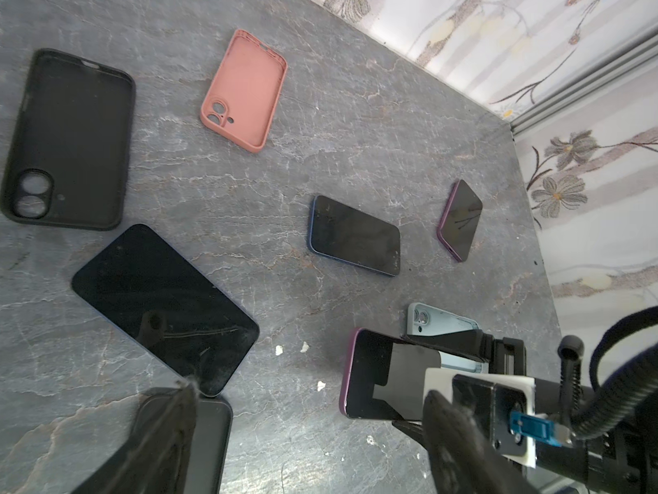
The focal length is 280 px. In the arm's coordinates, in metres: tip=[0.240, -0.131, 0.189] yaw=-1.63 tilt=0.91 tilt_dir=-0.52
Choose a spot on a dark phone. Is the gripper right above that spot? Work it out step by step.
Dark phone: at (348, 235)
Where the gripper would land: (206, 366)
Gap right in the picture: about 0.156 m
Gap up in the picture: about 0.138 m
Picture right, in the arm's axes = (cos(yaw), sin(yaw)) = (cos(-1.63), sin(-1.63)) = (-0.059, -0.998)
Picture up, in the arm's axes = (-sin(yaw), cos(yaw)) = (0.998, -0.059)
Move = gap right * picture right + gap up * picture up = 0.156 * (-0.059, -0.998) + 0.138 * (0.998, -0.059) = (0.129, -0.164) m
New position = tip + move = (0.240, -0.131) + (0.129, -0.164) = (0.369, -0.295) m
Length of the move = sqrt(0.129^2 + (-0.164)^2) = 0.209 m
Lined up (within 0.02 m)? 0.209 >= 0.02, so no
